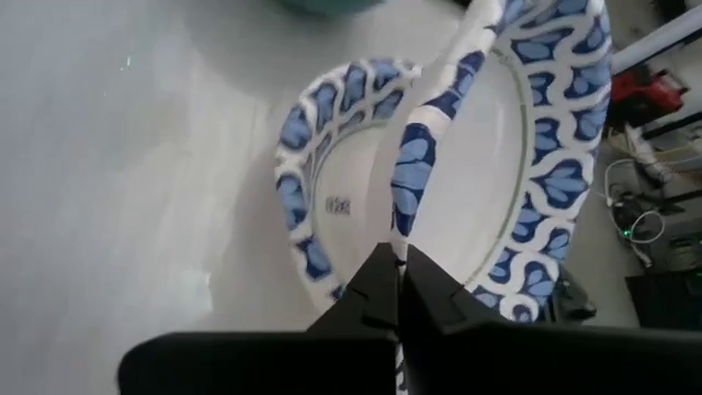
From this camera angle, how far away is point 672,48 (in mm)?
2485

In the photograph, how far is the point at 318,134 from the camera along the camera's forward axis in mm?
205

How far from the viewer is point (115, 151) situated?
0.172m

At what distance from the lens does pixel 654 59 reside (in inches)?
93.11

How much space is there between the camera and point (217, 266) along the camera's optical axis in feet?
0.590

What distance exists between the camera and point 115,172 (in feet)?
0.555

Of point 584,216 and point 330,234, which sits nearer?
point 330,234

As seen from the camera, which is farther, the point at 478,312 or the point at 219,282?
the point at 219,282

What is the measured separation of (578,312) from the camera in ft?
2.482

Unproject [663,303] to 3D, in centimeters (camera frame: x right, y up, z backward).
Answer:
(159.4, -54.9, -182.1)

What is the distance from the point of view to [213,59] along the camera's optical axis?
0.216 metres

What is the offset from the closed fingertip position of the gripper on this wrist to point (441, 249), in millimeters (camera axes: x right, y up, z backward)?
(30, -6, -60)

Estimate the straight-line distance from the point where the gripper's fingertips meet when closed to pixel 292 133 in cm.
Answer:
9.9

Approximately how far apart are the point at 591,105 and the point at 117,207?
23.1cm

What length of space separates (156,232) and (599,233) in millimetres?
2308

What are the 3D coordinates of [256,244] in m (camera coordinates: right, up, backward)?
(-0.054, -0.025, -0.193)

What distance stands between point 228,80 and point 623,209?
2526 mm

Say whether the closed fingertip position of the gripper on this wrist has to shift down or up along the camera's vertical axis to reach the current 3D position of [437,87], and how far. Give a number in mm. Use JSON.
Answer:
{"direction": "up", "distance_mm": 48}

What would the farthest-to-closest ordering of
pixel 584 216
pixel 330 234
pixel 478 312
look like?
1. pixel 584 216
2. pixel 330 234
3. pixel 478 312

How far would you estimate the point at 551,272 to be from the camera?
18.3 cm

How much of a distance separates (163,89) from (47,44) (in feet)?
0.172

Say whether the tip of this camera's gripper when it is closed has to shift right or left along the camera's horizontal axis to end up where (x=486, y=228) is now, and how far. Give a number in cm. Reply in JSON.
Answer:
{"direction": "right", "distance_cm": 5.8}

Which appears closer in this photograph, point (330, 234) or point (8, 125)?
point (8, 125)

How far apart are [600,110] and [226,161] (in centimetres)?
19.5

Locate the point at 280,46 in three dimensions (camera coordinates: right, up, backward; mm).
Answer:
(-53, 105, -246)

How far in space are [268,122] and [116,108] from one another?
3.13 inches

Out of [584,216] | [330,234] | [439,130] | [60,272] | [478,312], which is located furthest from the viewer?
[584,216]
